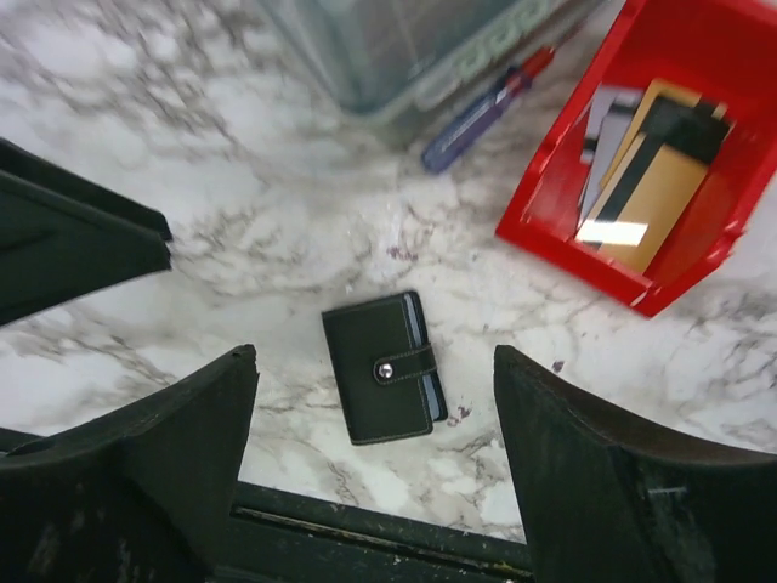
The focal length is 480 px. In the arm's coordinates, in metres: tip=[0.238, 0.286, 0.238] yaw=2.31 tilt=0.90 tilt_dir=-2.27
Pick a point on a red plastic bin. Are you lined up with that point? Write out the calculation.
Red plastic bin: at (713, 47)
Spot straight below the gripper: (436, 325)
Error right in the picture ≈ 0.184 m
Error up in the picture ≈ 0.175 m
Picture right, in the arm's axes = (cos(yaw), sin(yaw)) = (cos(2.31), sin(2.31)) = (-0.674, 0.739)
Picture up, in the arm's axes = (-sin(yaw), cos(yaw)) = (-0.739, -0.674)
Move = error right × picture right + error up × picture up = 0.184 × (-0.674, 0.739) + 0.175 × (-0.739, -0.674) = (-0.253, 0.018) m
Target = tip + move = (0.238, 0.286) + (-0.253, 0.018) = (-0.015, 0.304) m
Length of the move = √((-0.253)² + 0.018²) = 0.254 m
Lined up (within 0.02 m)? 0.254 ≥ 0.02, so no
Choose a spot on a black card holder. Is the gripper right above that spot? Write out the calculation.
Black card holder: at (392, 400)
Spot straight below the gripper: (436, 325)
Error right in the picture ≈ -0.030 m
Error up in the picture ≈ -0.054 m
Picture right, in the arm's axes = (cos(yaw), sin(yaw)) = (cos(2.31), sin(2.31)) = (-0.674, 0.739)
Picture up, in the arm's axes = (-sin(yaw), cos(yaw)) = (-0.739, -0.674)
Move = error right × picture right + error up × picture up = -0.030 × (-0.674, 0.739) + (-0.054) × (-0.739, -0.674) = (0.060, 0.014) m
Target = tip + move = (0.238, 0.286) + (0.060, 0.014) = (0.298, 0.300) m
Length of the move = √(0.060² + 0.014²) = 0.062 m
Lined up (within 0.02 m)? 0.062 ≥ 0.02, so no
